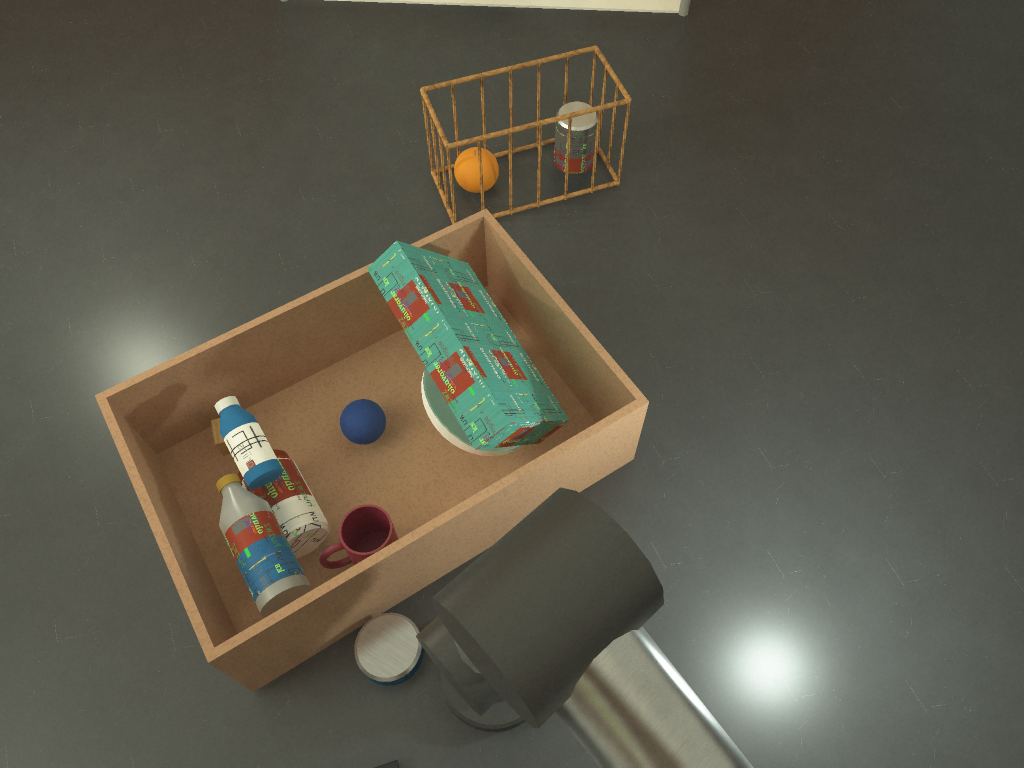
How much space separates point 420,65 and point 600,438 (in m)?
0.993

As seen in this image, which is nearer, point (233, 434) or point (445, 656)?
point (445, 656)

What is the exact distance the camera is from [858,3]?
1.727 m

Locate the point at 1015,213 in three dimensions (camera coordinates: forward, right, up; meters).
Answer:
(1.410, 0.889, 0.301)

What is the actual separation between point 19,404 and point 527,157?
0.949 metres

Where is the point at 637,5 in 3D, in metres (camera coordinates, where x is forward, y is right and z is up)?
(1.724, 0.271, 0.817)

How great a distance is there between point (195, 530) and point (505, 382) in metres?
0.494

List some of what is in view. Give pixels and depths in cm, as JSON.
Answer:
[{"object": "box", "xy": [467, 348], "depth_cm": 98.7}, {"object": "ball", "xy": [362, 421], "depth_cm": 113.6}]

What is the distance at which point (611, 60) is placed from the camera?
64.51 inches

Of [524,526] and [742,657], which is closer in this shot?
[524,526]

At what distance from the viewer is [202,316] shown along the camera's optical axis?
131.6 centimetres

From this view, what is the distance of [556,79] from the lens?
5.283ft

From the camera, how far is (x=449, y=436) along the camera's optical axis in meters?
1.052

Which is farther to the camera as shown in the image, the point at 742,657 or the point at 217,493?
the point at 217,493

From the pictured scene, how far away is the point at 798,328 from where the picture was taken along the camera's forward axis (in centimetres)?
128.9

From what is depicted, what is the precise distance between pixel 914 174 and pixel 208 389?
127.5 cm

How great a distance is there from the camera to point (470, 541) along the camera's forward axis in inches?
41.09

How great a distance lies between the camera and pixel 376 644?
39.58 inches
